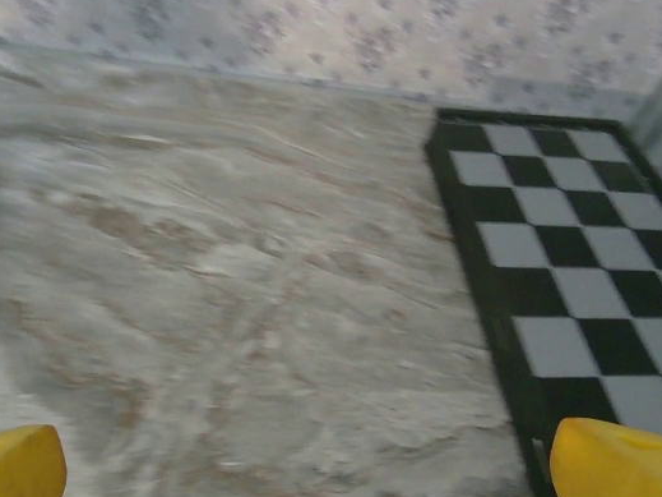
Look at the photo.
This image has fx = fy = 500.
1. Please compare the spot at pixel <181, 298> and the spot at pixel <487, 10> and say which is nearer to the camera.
The spot at pixel <181, 298>
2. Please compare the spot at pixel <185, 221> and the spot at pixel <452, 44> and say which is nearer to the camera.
The spot at pixel <185, 221>
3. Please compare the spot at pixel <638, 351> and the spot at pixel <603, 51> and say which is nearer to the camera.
The spot at pixel <638, 351>
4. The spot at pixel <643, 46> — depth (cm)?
~51.9cm
